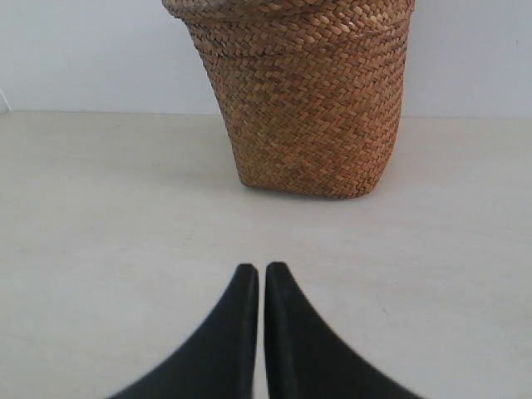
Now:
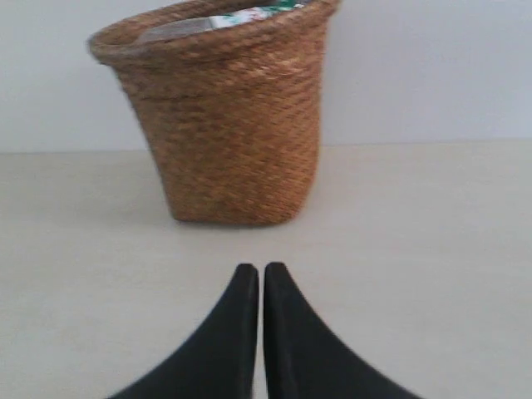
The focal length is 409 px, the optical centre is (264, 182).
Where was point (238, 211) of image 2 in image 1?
[309, 180]
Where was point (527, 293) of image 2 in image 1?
out of view
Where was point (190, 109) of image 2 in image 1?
[268, 69]
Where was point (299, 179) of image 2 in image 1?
[378, 150]
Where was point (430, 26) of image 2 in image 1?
out of view
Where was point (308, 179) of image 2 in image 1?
[387, 152]
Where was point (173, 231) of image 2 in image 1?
[242, 197]
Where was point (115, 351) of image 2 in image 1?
[184, 309]
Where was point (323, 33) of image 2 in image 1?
out of view
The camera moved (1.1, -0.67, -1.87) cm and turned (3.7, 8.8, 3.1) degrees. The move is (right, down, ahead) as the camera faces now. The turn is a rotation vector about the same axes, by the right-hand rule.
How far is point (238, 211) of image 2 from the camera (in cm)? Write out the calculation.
Match in image 1: (309, 180)
Lens distortion: small
Without the rotation = (309, 180) rotated by (-3.7, -8.8, -3.1) degrees = (247, 206)
Parallax in x = 247 − 238 = 9 px, too small to triangulate
Estimated depth ≈ 45.1 cm
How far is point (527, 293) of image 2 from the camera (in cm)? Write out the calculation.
Match in image 1: out of view, so can't triangulate
Estimated depth ≈ 32.8 cm
